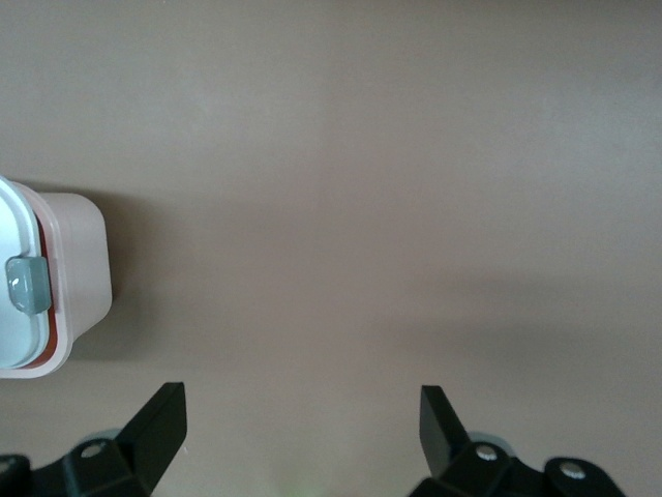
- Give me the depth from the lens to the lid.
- 42.6 cm
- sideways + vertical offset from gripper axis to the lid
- left by 31.9 cm and up by 0.9 cm
